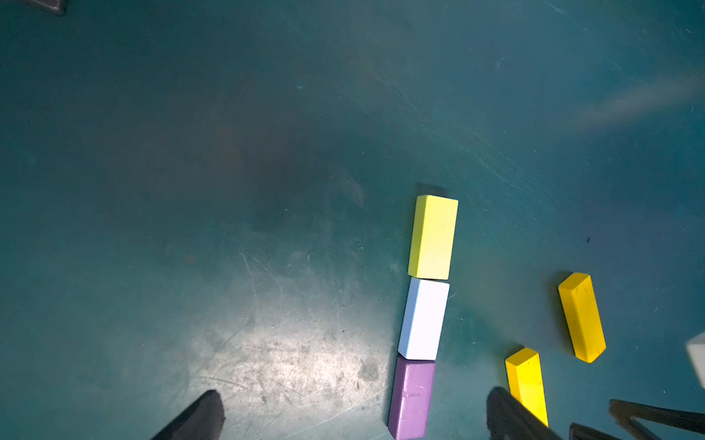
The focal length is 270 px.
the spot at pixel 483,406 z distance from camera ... 248 millimeters
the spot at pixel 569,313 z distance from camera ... 270 millimeters
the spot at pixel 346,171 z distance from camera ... 191 millimeters
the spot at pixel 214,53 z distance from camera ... 162 millimeters
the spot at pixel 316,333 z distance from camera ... 190 millimeters
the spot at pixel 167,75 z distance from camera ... 155 millimeters
